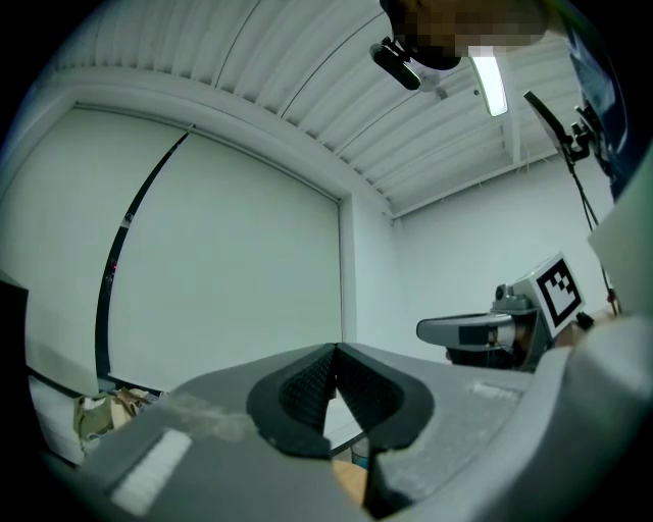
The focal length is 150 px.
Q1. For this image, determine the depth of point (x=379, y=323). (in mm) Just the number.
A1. 1385

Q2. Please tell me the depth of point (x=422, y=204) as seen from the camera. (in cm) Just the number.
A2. 184.2

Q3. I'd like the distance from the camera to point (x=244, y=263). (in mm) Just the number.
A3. 966

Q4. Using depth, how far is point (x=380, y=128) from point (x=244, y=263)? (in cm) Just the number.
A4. 171.8

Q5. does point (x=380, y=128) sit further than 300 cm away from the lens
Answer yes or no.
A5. no

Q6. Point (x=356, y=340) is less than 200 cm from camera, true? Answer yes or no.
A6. yes

